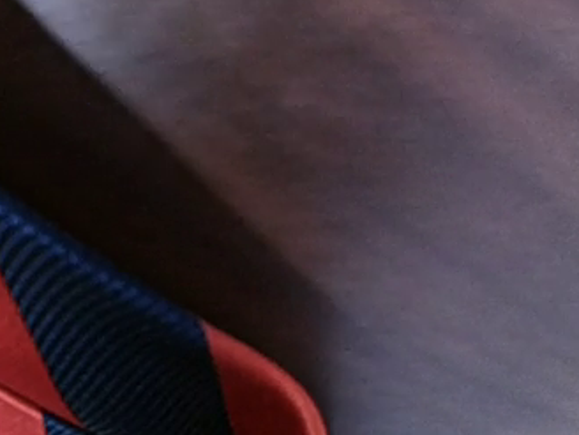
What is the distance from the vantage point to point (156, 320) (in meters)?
0.065

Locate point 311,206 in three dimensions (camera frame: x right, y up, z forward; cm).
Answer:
(0.2, 0.1, 6.5)

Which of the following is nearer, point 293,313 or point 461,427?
point 293,313

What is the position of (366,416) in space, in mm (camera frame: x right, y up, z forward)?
(12, -31, 89)

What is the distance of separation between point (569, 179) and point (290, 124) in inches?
1.36

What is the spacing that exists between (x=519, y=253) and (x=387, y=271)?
17 millimetres

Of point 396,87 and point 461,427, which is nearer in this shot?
point 396,87

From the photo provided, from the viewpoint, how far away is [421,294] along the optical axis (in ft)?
0.244

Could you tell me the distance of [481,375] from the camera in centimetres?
8.6

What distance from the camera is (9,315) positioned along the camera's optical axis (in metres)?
0.063

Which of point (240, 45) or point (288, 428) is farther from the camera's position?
point (288, 428)

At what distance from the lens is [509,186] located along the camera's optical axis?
0.216ft

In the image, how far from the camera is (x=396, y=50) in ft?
0.181

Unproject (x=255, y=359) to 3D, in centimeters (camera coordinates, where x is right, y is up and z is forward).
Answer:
(-0.4, -1.7, 7.1)

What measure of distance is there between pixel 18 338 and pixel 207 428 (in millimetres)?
27

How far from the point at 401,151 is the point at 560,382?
0.056m

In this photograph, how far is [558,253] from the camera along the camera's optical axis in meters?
0.073

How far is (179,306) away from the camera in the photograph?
67 millimetres

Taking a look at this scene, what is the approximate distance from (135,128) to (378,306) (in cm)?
3.8

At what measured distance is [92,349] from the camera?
6.7 centimetres

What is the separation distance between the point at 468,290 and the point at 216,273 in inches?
1.27

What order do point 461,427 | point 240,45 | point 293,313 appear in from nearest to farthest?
point 240,45 < point 293,313 < point 461,427

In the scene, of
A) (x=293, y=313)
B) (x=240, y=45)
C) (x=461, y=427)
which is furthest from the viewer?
(x=461, y=427)
